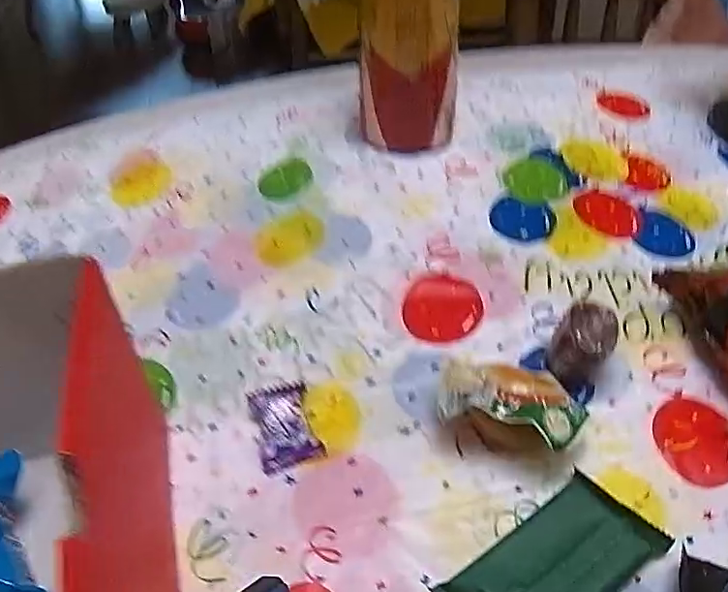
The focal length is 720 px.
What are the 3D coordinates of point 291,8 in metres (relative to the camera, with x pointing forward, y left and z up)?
(1.915, 0.226, 0.801)

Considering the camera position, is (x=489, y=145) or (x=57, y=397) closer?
(x=57, y=397)

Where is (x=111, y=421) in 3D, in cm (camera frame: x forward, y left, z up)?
(24.7, 9.2, -4.1)

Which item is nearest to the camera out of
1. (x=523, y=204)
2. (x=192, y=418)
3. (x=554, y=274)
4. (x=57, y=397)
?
(x=57, y=397)

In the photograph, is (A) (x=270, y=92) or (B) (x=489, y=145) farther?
(A) (x=270, y=92)

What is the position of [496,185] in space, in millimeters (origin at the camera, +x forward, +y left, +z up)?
(458, -82, 72)

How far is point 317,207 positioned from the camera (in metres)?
0.453

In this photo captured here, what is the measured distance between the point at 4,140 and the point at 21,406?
2247 mm

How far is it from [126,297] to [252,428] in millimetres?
130

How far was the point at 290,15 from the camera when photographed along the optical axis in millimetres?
1954

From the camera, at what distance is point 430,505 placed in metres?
0.294

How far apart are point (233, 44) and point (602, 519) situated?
227.4cm

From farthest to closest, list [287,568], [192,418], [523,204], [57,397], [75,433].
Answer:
[523,204], [192,418], [57,397], [287,568], [75,433]

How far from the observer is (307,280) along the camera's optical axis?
0.401 m

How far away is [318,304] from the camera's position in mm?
386

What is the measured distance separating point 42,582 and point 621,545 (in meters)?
0.249

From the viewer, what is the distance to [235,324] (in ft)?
1.256

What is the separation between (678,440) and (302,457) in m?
0.172

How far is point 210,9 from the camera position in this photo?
7.335 feet

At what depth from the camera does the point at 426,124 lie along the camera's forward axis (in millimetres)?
475

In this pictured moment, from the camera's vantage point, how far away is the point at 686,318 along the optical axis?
14.20 inches

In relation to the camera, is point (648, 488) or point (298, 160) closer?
point (648, 488)

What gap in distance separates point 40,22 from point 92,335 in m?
3.398
